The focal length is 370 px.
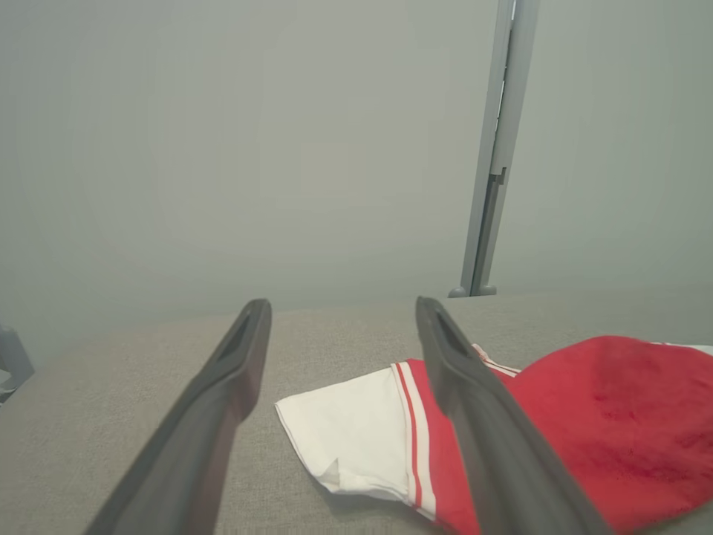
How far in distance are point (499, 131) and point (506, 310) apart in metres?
0.409

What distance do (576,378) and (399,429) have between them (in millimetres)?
142

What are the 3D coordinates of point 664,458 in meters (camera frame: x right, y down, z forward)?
(0.182, 0.113, 0.212)

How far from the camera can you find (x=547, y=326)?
433 mm

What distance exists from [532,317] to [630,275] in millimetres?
634

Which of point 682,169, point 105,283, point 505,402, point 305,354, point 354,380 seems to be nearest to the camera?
point 505,402

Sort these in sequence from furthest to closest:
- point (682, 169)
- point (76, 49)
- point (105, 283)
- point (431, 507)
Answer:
point (682, 169)
point (105, 283)
point (76, 49)
point (431, 507)

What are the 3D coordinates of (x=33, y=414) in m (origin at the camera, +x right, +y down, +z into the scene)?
(-0.299, 0.136, 0.321)

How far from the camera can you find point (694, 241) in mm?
877

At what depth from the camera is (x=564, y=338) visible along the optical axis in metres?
0.406

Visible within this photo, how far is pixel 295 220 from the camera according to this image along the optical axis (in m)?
0.702

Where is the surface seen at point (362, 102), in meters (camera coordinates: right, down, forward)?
(0.011, -0.290, 0.638)

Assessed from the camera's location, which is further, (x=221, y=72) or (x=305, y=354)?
(x=221, y=72)

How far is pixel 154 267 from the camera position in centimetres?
68.5

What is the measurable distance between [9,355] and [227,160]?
0.605m

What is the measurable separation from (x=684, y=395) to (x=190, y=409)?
297 millimetres

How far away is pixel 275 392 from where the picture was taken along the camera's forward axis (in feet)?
1.077

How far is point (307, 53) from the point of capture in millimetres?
588

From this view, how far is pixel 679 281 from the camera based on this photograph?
923 millimetres

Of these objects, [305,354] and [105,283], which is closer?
[305,354]

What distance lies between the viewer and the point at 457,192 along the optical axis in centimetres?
74.1

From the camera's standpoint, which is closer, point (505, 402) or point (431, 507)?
point (505, 402)

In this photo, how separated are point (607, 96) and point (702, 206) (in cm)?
39.4
